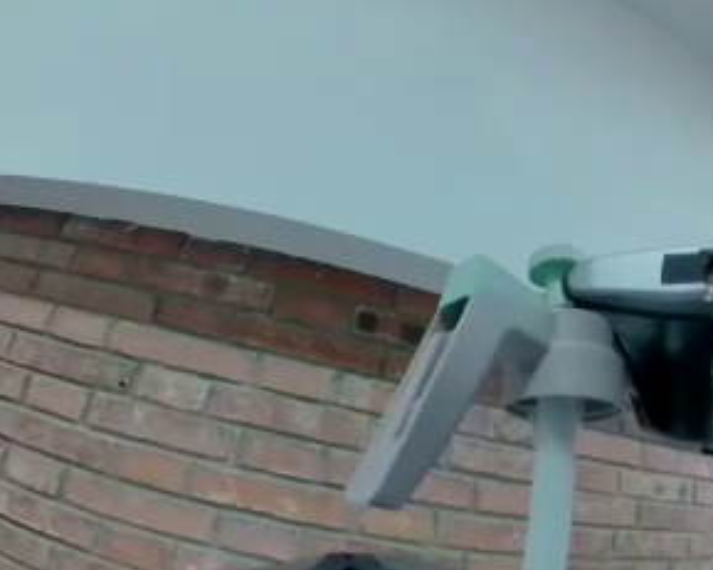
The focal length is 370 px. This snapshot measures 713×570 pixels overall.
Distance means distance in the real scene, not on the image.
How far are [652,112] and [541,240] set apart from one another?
715 millimetres

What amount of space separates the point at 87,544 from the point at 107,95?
0.684 meters

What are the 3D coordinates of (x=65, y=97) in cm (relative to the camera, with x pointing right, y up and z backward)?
(-47.3, 33.8, -52.1)

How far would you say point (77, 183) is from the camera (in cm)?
45.8

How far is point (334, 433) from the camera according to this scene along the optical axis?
1.623 feet

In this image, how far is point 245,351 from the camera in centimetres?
52.7

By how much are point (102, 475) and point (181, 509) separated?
12.7 cm

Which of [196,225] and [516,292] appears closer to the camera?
[516,292]

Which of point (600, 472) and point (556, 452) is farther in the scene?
point (600, 472)

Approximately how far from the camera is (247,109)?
1.790 feet

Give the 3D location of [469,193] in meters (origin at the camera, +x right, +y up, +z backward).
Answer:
(0.164, 0.137, -0.542)

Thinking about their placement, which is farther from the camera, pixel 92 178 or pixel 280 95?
pixel 280 95

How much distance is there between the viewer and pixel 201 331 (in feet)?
1.737

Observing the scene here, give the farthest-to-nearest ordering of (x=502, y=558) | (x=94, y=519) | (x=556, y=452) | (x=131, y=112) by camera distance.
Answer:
(x=131, y=112) > (x=502, y=558) > (x=94, y=519) > (x=556, y=452)

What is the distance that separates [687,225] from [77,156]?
110.0 cm

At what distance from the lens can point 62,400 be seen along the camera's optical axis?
1.468 feet

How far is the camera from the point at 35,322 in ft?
1.615

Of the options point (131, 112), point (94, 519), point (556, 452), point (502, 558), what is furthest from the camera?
point (131, 112)

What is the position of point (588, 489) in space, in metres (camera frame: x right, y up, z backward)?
(0.404, -0.332, -0.510)

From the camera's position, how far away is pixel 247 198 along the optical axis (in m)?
0.475

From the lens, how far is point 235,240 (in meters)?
0.544

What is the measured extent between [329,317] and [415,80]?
1.452 feet

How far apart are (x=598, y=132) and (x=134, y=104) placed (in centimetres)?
85.0
